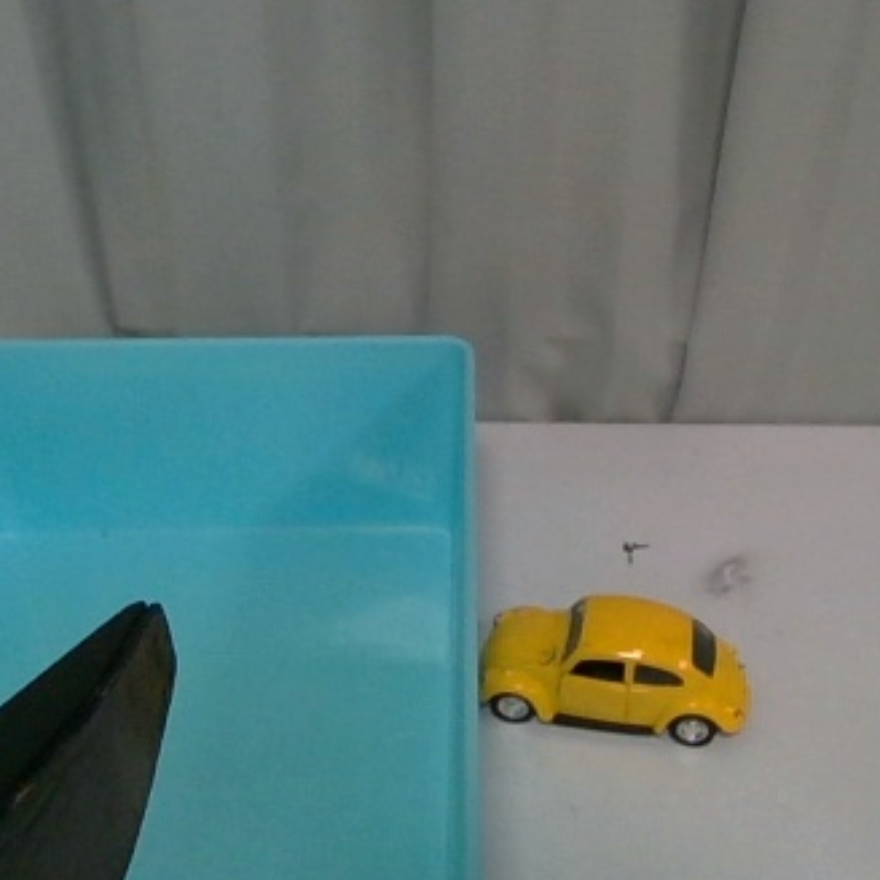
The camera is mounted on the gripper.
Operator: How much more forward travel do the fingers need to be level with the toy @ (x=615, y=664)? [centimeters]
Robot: 22.0 centimeters ahead.
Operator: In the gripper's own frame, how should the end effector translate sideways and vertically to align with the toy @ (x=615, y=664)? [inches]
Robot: You'd move 1.6 inches to the right and 8.8 inches down.
